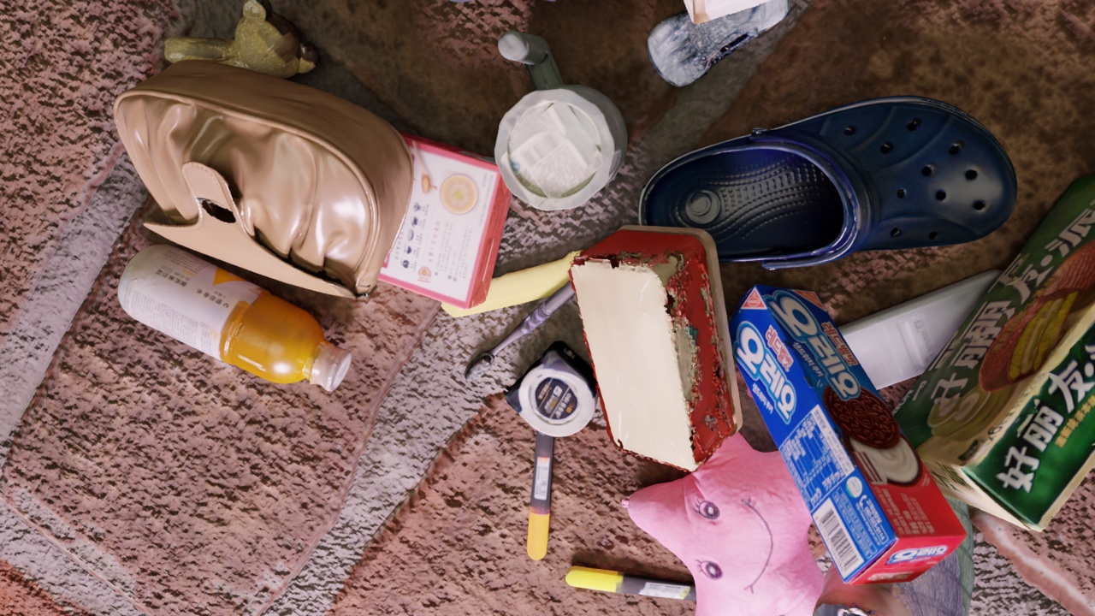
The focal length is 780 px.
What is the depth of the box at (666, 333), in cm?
56.0
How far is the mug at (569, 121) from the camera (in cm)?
54.6
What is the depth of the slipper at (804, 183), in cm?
53.7
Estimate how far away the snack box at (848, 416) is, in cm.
51.9
